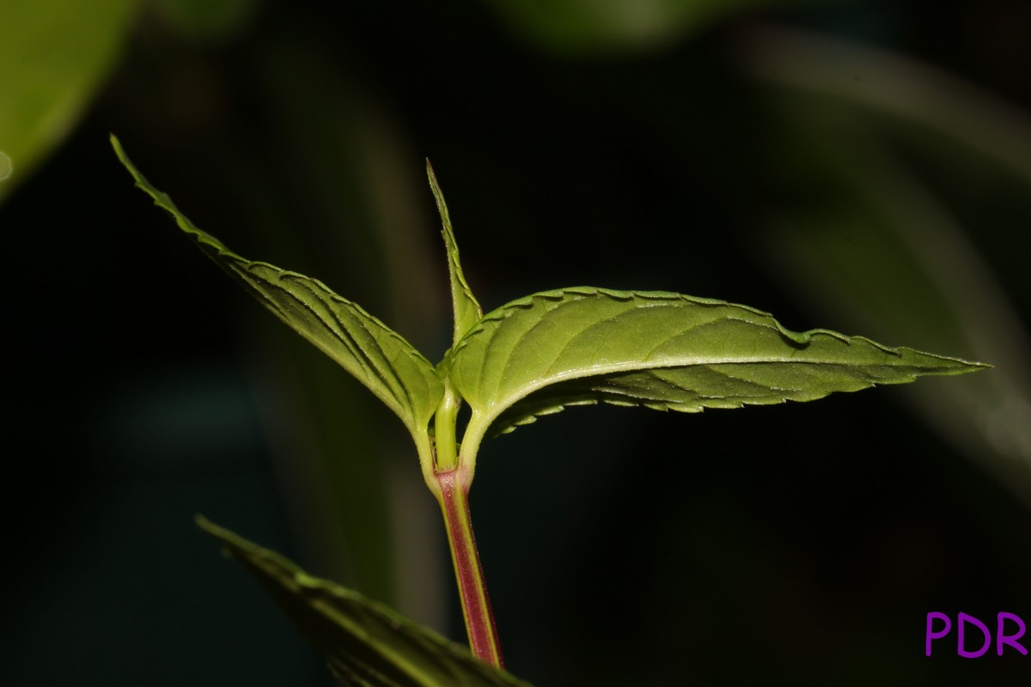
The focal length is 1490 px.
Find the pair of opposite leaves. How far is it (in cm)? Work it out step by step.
Position in the image: (564, 347)
Opposite edges: (137, 180), (985, 366)
Apparent size = √((985 - 137)² + (366 - 180)²) = 868 px
Physical size ≈ 9.0 cm
Distance = focal length × physical size / apparent size = 1490 × 9.0 / 868 = 15.4 cm
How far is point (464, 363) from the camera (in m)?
0.155
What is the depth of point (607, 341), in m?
0.156
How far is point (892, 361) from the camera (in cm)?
14.7
